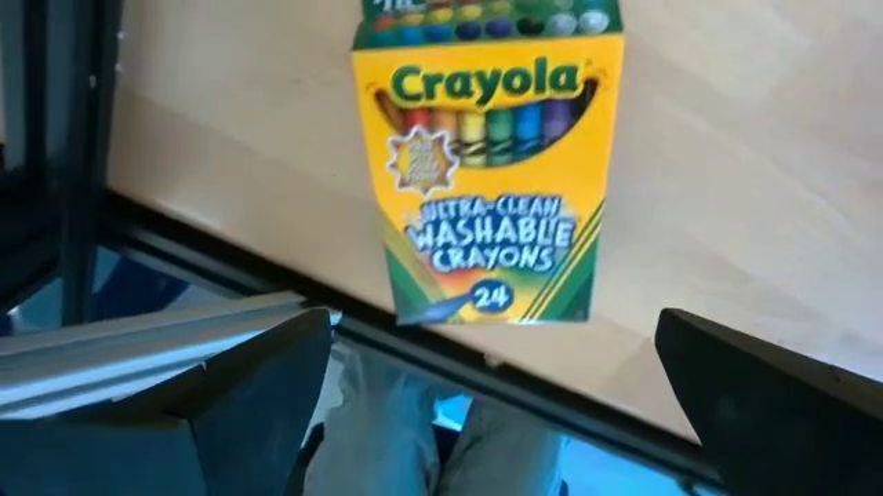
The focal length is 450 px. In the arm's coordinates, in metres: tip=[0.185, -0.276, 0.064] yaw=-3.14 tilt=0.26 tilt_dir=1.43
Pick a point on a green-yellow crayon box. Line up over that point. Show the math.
Green-yellow crayon box: at (482, 164)
Where the gripper would land: (481, 231)
Error right in the image ~ -0.001 m
Error up in the image ~ 0.023 m
Image right, in the arm's axes = (cos(yaw), sin(yaw)) = (cos(-3.14), sin(-3.14)) = (-1.000, -0.002)
Image up, in the arm's axes = (-sin(yaw), cos(yaw)) = (0.002, -1.000)
Move = error right * image right + error up * image up = -0.001 * (-1.000, -0.002) + 0.023 * (0.002, -1.000) = (0.001, -0.023) m
Goal = tip + move = (0.185, -0.276) + (0.001, -0.023) = (0.186, -0.299) m
Distance to move = sqrt(0.001**2 + (-0.023)**2) = 0.023 m
Lined up before moving (within 0.02 m)? 0.023 >= 0.02, so no
